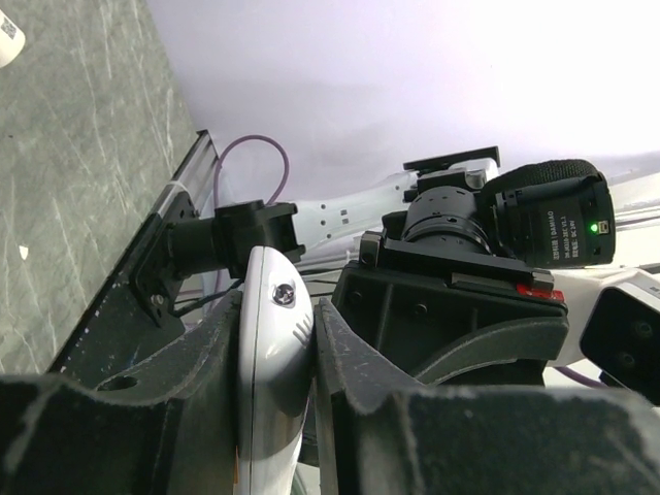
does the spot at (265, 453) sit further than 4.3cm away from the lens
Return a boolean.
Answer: True
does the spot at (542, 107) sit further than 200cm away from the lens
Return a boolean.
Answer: False
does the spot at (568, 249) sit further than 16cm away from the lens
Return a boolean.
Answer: True
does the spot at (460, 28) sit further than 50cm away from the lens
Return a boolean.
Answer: True
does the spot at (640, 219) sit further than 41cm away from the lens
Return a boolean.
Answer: True
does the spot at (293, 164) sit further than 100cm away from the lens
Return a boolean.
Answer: False
